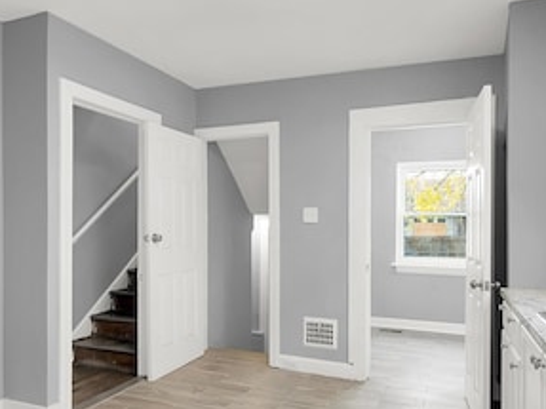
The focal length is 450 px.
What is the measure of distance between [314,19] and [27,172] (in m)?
1.98

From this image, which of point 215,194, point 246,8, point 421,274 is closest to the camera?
point 246,8

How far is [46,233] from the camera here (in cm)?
277

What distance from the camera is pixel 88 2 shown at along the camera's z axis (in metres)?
2.75

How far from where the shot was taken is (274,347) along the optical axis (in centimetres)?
377

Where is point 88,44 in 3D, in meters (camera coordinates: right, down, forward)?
(-1.19, -1.02, 3.13)

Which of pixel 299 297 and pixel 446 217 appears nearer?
pixel 299 297

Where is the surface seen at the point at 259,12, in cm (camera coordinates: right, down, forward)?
(-6, -112, 281)

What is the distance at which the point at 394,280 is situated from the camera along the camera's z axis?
5.40 meters

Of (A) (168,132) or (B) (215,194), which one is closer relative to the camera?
(A) (168,132)

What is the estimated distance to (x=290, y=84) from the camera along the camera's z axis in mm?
3911

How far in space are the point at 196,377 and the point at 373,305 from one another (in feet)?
8.82

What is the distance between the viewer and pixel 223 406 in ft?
9.62

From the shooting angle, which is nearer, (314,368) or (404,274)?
(314,368)

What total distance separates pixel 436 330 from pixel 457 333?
23 centimetres

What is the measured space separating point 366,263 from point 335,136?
41.7 inches

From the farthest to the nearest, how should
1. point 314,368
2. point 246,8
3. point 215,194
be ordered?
point 215,194 → point 314,368 → point 246,8

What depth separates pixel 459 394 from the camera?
3.14 metres

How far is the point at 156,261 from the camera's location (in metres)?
3.58

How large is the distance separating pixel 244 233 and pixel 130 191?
53.0 inches

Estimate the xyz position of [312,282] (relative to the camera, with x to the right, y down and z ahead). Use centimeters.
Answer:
(35, 67, 370)

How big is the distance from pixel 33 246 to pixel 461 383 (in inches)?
127

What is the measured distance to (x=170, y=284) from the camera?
12.2 feet
